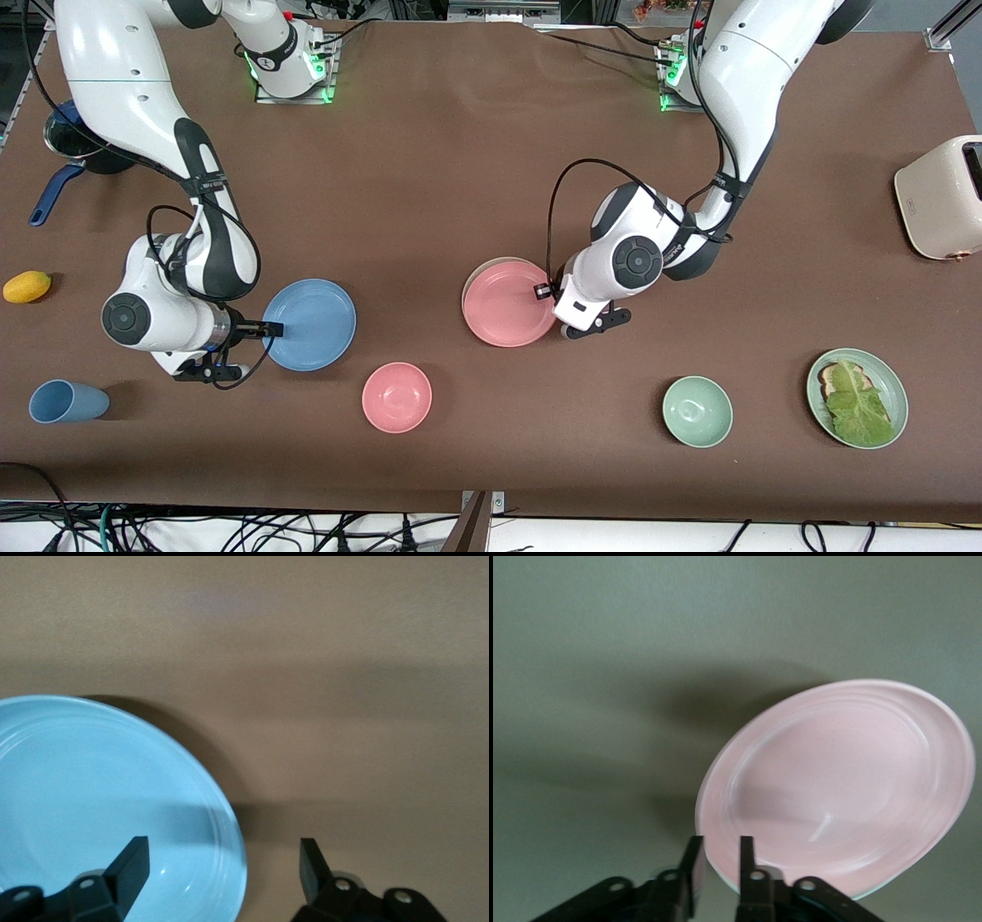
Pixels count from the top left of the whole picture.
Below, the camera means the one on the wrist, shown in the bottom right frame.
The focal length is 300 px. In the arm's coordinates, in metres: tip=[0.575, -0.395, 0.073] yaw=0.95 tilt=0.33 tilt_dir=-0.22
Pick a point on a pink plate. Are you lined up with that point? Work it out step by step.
Pink plate: pixel (837, 784)
Where the gripper would land: (714, 797)
Offset right in the picture ≈ 0.096 m
Offset up in the picture ≈ -0.002 m
Picture right, in the arm's axes = (cos(yaw), sin(yaw)) = (cos(0.95), sin(0.95)) = (0.582, 0.813)
Picture up, in the arm's axes = (-sin(yaw), cos(yaw)) = (-0.813, 0.582)
Move = offset right · picture right + offset up · picture up = 0.096 · (0.582, 0.813) + (-0.002) · (-0.813, 0.582) = (0.057, 0.077) m
Target = tip + move = (0.575, -0.395) + (0.057, 0.077) = (0.632, -0.318) m
Distance to move = √(0.057² + 0.077²) = 0.096 m
Lined up (within 0.02 m)? 0.096 ≥ 0.02, so no
